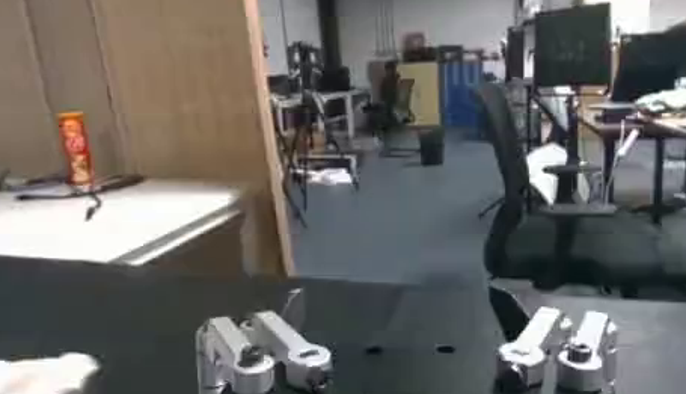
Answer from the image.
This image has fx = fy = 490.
| greater camera distance (the spot at pixel (61, 174), the spot at pixel (109, 289)) | spot at pixel (61, 174) |
| the spot at pixel (143, 55) depth estimate (metres) | 1.58 |
| depth at the spot at pixel (133, 50) (metres) | 1.58 |
| distance the spot at pixel (229, 30) to the spot at pixel (143, 55) (metres) | 0.31 |
